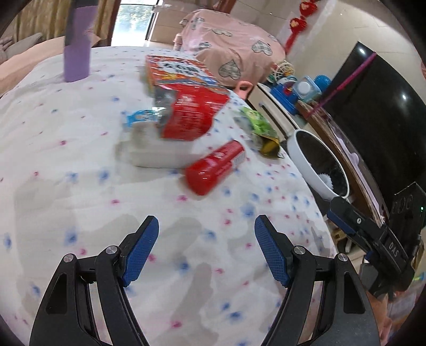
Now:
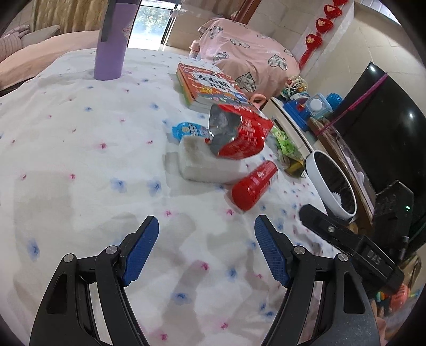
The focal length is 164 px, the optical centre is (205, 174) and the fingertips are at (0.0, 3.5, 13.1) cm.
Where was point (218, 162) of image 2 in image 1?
[167, 145]
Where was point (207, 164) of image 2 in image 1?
[153, 148]
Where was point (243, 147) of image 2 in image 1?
[185, 124]
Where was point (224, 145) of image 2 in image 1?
[166, 125]
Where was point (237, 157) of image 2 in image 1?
[188, 138]
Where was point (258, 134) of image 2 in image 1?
[203, 108]
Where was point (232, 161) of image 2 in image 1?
[182, 143]
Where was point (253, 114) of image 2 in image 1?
[201, 89]
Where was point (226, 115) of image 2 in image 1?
[171, 94]
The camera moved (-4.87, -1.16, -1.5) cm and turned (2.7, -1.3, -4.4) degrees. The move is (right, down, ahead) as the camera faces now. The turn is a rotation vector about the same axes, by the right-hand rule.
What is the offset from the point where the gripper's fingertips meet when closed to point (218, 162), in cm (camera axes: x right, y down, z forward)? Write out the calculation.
Same point in image 1: (167, 145)
Lens distortion: small
With the camera's turn undone = (167, 145) rotated by (-2.7, 1.3, 4.4) degrees = (173, 150)
Disparity in x = 173 − 218 = -45 px
Pixels from centre = 173 − 205 = -32 px
Depth = (focal length × move right − pixels from centre × move ahead) ÷ disparity = (164 × (-4.87) − (-32) × (-1.5)) ÷ (-45) = (-798.68 − 48) ÷ (-45) = -846.68 ÷ (-45) = 18.8 cm
Right of the camera = (x − centre x) × depth ÷ focal length = (218 − 205) × 18.8 ÷ 164 = 1.5 cm
Down from the camera = (y − centre y) × depth ÷ focal length = (162 − 174) × 18.8 ÷ 164 = -1.4 cm
From the fingertips = (right, down, depth) − fingertips = (1.5, -1.4, 18.8) − (0.0, 3.5, 13.1) = (1.5, -4.9, 5.7) cm
Would closing now pinch that exact spot? no
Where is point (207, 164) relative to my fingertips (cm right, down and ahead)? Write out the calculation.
Same point in image 1: (153, 148)
Lens distortion: small
With the camera's turn undone = (153, 148) rotated by (-2.7, 1.3, 4.4) degrees = (159, 152)
Disparity in x = 159 − 207 = -48 px
Pixels from centre = 159 − 205 = -46 px
Depth = (focal length × move right − pixels from centre × move ahead) ÷ disparity = (164 × (-4.87) − (-46) × (-1.5)) ÷ (-48) = (-798.68 − 69) ÷ (-48) = -867.68 ÷ (-48) = 18.1 cm
Right of the camera = (x − centre x) × depth ÷ focal length = (207 − 205) × 18.1 ÷ 164 = 0.2 cm
Down from the camera = (y − centre y) × depth ÷ focal length = (164 − 174) × 18.1 ÷ 164 = -1.1 cm
From the fingertips = (right, down, depth) − fingertips = (0.2, -1.1, 18.1) − (0.0, 3.5, 13.1) = (0.2, -4.6, 5.0) cm
Would closing now pinch that exact spot? no
